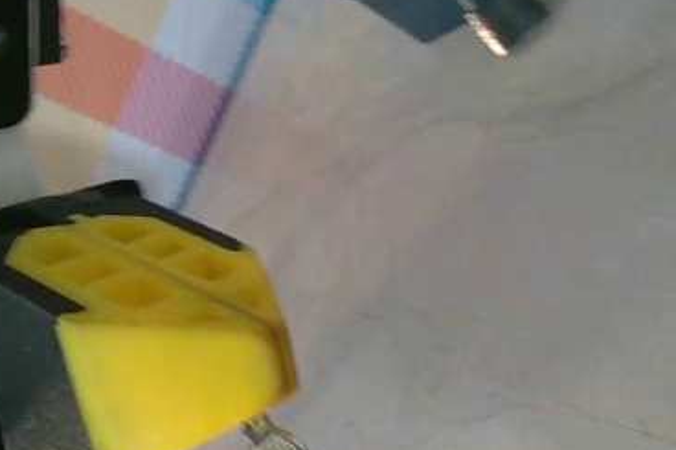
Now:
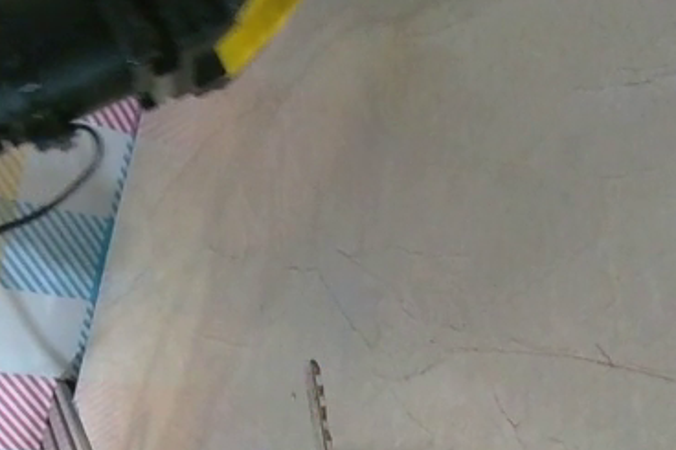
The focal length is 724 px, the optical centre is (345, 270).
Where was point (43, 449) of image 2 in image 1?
hidden
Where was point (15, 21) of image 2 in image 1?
moved
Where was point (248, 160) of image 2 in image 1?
[324, 213]
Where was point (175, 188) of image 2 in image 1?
[241, 223]
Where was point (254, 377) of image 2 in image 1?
[309, 404]
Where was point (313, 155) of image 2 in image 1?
[392, 221]
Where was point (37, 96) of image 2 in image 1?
moved
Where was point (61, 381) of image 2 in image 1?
hidden
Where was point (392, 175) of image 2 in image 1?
[468, 252]
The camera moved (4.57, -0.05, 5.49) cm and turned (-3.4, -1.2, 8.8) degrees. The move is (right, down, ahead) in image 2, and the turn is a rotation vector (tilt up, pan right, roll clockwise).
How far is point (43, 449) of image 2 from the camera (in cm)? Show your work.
In image 1: hidden, so can't triangulate
Estimated depth ~ 75.4 cm
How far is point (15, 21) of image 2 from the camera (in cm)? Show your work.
In image 1: it moved, so can't triangulate
Estimated depth ~ 24.2 cm
